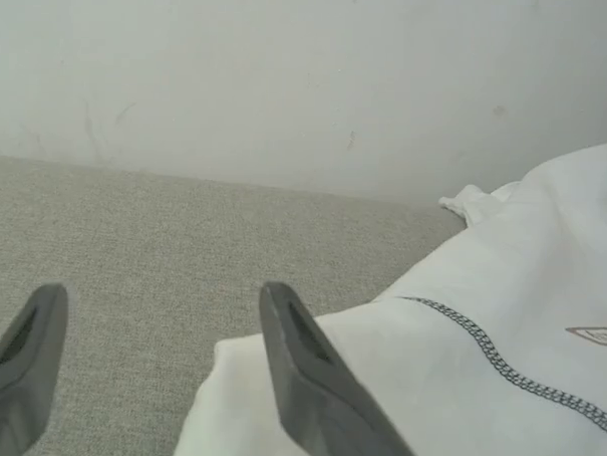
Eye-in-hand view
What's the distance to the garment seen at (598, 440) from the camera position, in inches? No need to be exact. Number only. 8
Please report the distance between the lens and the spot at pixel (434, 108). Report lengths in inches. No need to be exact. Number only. 20
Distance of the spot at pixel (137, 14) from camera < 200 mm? no
